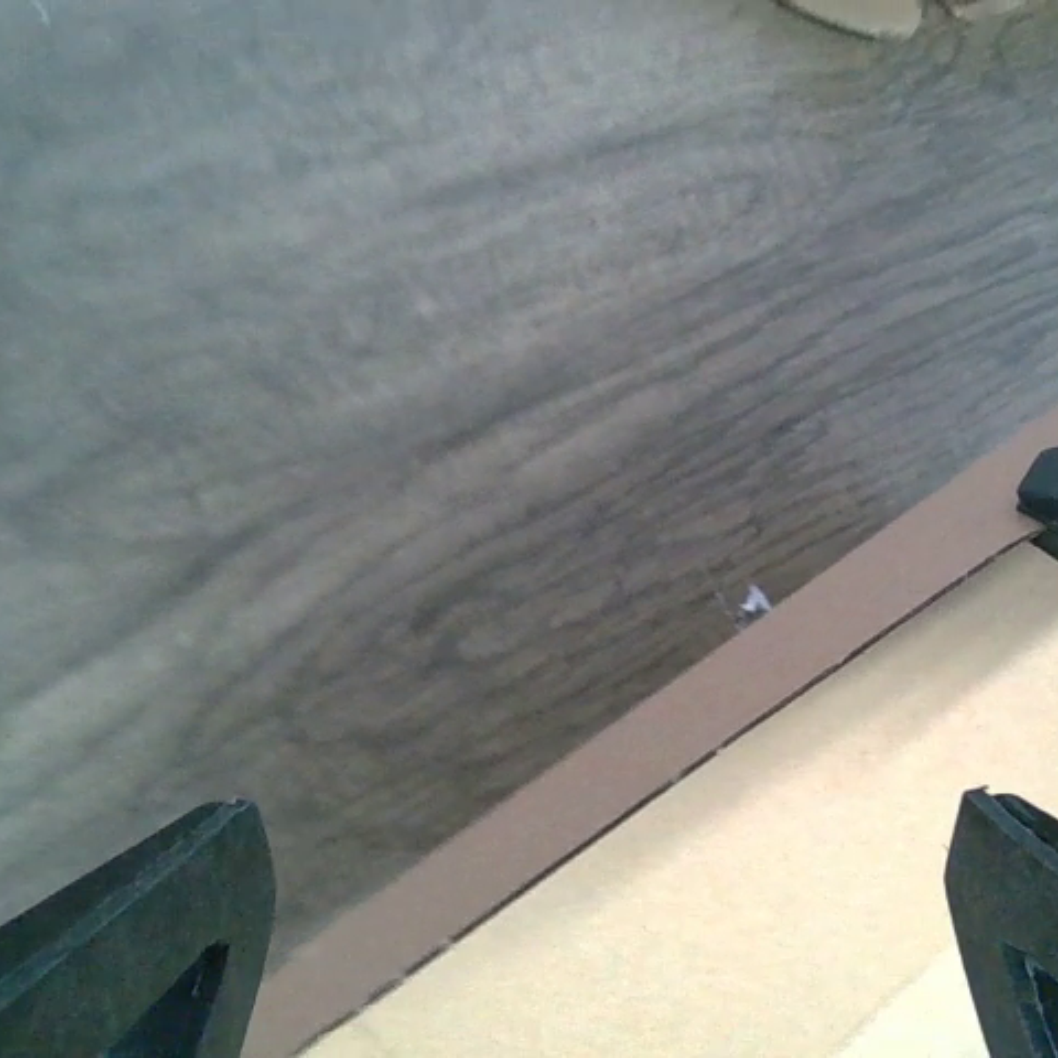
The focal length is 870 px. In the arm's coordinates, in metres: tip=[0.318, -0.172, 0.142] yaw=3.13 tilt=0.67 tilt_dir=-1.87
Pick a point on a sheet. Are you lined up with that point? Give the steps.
Sheet: at (840, 882)
Going straight down, the gripper lands at: (500, 775)
Offset right in the image: about 0.089 m
Offset up in the image: about -0.029 m
Image right, in the arm's axes = (cos(yaw), sin(yaw)) = (cos(3.13), sin(3.13)) = (-1.000, 0.012)
Image up, in the arm's axes = (-sin(yaw), cos(yaw)) = (-0.012, -1.000)
Move = offset right * image right + offset up * image up = 0.089 * (-1.000, 0.012) + (-0.029) * (-0.012, -1.000) = (-0.089, 0.030) m
Goal = tip + move = (0.318, -0.172) + (-0.089, 0.030) = (0.229, -0.142) m
Length of the move = sqrt((-0.089)^2 + 0.030^2) = 0.094 m
Lined up (within 0.02 m)? 0.094 >= 0.02, so no
